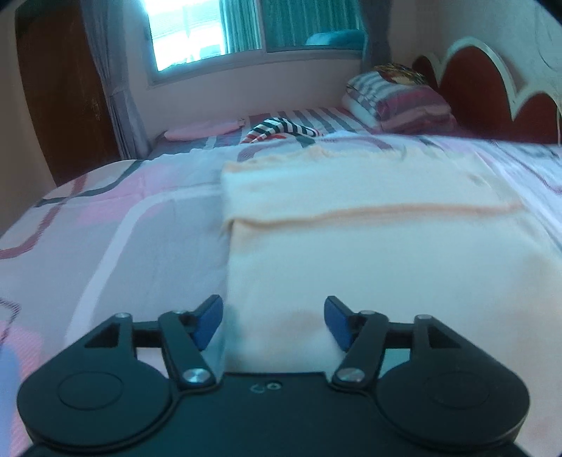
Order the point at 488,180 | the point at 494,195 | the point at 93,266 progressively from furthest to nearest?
the point at 488,180, the point at 494,195, the point at 93,266

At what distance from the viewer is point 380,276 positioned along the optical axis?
179 mm

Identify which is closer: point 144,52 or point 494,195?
point 494,195

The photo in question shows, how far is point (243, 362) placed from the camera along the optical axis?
0.450ft

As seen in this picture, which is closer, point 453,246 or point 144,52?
point 453,246

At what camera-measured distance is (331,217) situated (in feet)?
0.796

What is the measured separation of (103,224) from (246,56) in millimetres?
1742

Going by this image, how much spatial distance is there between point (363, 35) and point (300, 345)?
2220 mm

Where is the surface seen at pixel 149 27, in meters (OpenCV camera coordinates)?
(-0.907, -1.539, 1.296)

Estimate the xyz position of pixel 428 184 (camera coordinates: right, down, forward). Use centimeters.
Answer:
(19.2, -6.5, 27.9)

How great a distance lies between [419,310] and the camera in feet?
0.494

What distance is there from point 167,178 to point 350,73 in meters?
1.801

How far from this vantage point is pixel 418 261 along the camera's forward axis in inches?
7.32

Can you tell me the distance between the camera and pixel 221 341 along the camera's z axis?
151 mm

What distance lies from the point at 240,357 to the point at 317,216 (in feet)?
0.496

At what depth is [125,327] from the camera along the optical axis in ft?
0.263

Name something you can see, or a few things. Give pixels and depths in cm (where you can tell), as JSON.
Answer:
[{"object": "red headboard", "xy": [492, 95]}, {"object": "dark door", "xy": [63, 98]}, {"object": "pink cloth", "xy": [200, 132], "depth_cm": 146.6}, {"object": "striped garment", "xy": [281, 128], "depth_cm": 84.6}, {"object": "cream knit sweater", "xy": [369, 246], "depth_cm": 20.5}]

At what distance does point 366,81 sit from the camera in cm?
135.8
